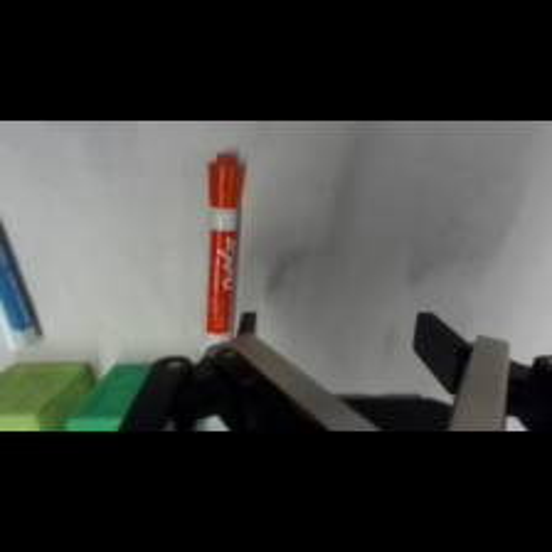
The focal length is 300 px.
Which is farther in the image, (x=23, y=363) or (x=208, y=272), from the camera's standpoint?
(x=23, y=363)

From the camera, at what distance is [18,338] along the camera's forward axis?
0.185 metres

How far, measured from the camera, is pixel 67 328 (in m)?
0.195

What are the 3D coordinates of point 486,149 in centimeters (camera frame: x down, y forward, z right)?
(-7.4, 16.9, 11.9)

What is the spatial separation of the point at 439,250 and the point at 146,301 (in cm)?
18.8

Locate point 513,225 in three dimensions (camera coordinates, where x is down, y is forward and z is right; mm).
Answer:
(-33, 181, 144)

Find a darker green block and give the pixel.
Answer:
(124, 397)

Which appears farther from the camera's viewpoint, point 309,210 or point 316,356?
point 316,356

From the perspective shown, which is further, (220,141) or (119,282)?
(119,282)

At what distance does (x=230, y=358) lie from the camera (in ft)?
0.345

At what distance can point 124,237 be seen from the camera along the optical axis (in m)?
0.180

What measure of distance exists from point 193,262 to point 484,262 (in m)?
0.182

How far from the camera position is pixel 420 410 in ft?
0.271

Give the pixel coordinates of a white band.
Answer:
(223,220)

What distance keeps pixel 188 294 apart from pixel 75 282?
0.070m

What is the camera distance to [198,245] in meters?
0.182

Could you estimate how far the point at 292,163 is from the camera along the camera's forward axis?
170 millimetres

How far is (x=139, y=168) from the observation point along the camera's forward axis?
0.169 meters

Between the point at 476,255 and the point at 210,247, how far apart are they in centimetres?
16.3

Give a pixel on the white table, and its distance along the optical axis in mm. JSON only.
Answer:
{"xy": [370, 210], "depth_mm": 178}

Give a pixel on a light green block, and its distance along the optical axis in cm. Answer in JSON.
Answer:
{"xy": [43, 395], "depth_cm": 17.5}
